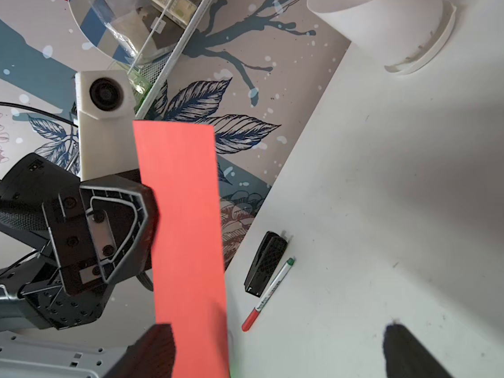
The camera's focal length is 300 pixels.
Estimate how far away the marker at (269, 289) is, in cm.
49.6
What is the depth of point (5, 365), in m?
0.35
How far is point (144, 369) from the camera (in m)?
0.08
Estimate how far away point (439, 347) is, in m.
0.24
